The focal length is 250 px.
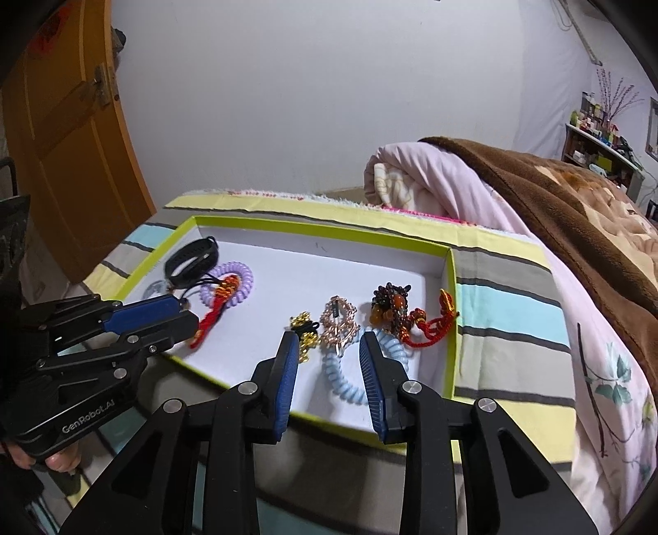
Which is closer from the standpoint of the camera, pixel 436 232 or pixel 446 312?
pixel 446 312

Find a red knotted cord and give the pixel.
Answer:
(218, 301)

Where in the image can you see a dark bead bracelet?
(389, 305)

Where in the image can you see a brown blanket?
[555, 194]

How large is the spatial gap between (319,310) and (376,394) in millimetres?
117

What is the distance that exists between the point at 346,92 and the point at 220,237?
3.388ft

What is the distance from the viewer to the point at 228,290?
192 mm

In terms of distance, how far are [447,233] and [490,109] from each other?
139.2 centimetres

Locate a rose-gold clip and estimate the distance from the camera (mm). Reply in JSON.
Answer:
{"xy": [339, 325], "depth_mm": 172}

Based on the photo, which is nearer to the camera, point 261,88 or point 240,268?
point 240,268

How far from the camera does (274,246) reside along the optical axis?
0.25 metres

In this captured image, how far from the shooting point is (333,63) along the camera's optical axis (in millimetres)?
811

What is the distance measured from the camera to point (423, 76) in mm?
864

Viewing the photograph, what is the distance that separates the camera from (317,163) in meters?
1.16

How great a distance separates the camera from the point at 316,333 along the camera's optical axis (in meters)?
0.17

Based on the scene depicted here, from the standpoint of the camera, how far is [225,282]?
0.20 m

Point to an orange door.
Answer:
(62, 144)

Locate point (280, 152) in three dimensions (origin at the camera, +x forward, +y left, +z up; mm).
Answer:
(1085, 220, 589)

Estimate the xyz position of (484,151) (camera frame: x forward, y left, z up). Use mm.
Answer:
(427, -345, 274)

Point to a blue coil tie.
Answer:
(350,379)

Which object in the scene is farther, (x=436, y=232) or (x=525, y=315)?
(x=436, y=232)

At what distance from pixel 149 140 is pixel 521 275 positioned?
143.2 centimetres

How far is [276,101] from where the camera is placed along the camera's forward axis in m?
0.91
